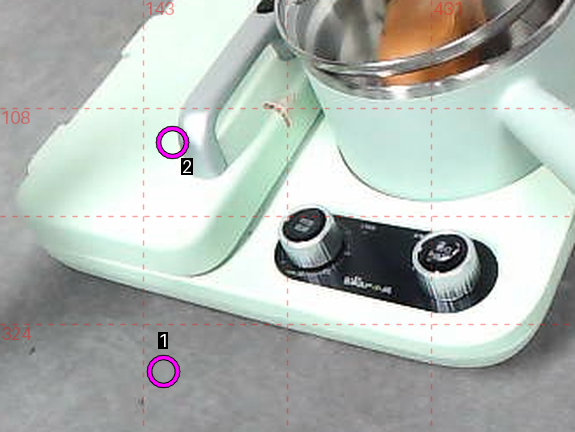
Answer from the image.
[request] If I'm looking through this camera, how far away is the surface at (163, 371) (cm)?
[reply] 51.1 cm
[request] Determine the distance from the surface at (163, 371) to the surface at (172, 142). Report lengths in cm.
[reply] 14.8 cm
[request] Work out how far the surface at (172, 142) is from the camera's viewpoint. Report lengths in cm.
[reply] 51.7 cm
